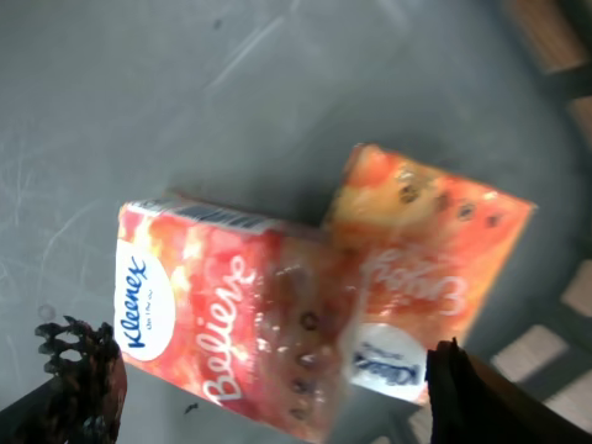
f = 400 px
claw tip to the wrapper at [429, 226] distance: 5.6 centimeters.
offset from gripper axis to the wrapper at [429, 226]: 4.3 centimeters right, 2.2 centimeters up.
